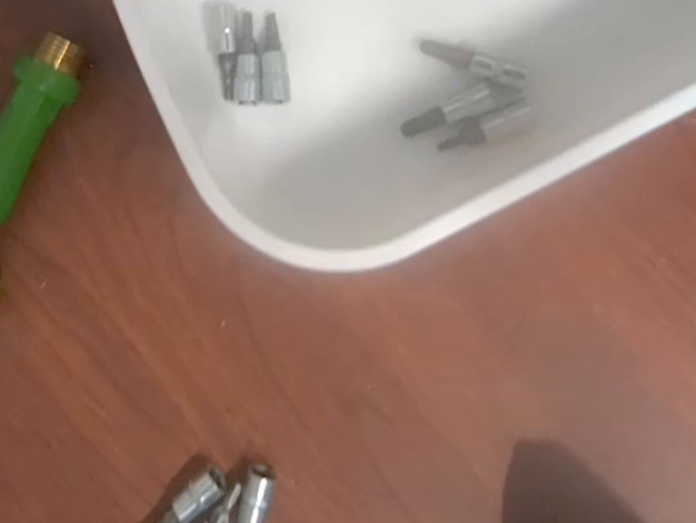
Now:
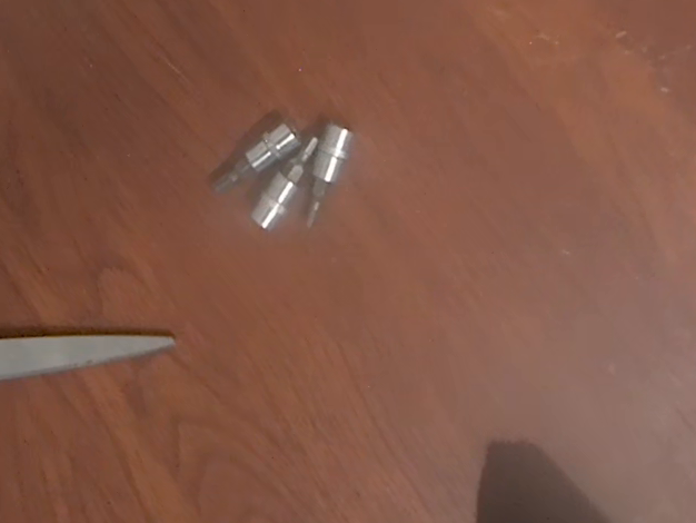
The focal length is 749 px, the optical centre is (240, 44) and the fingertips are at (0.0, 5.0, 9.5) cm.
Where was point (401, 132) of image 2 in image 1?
[319, 469]
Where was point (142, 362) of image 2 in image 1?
out of view
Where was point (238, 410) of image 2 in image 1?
out of view
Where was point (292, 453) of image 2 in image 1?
out of view
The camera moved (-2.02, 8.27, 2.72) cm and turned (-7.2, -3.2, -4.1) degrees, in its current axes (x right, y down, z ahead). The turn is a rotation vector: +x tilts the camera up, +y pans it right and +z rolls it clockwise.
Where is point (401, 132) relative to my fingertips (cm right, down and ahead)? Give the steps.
Match in image 1: (319, 469)
Lens distortion: small, but non-square pixels can throw off triangulation
Estimated depth ≈ 25.5 cm
Right of the camera ≈ 5.5 cm
Down from the camera ≈ 2.8 cm
From the fingertips = (right, down, depth) - fingertips = (5.5, 2.8, 25.5) - (0.0, 5.0, 9.5) = (5.5, -2.2, 16.0) cm
If I closed now, would that point be between the fingertips? no
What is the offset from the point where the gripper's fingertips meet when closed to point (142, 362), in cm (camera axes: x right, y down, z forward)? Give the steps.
Match in image 1: out of view, so can't triangulate
Estimated depth ≈ 26.7 cm
Right of the camera ≈ -3.5 cm
Down from the camera ≈ 10.6 cm
From the fingertips = (right, down, depth) - fingertips = (-3.5, 10.6, 26.7) - (0.0, 5.0, 9.5) = (-3.5, 5.6, 17.2) cm
If I closed now, would that point be between the fingertips? no
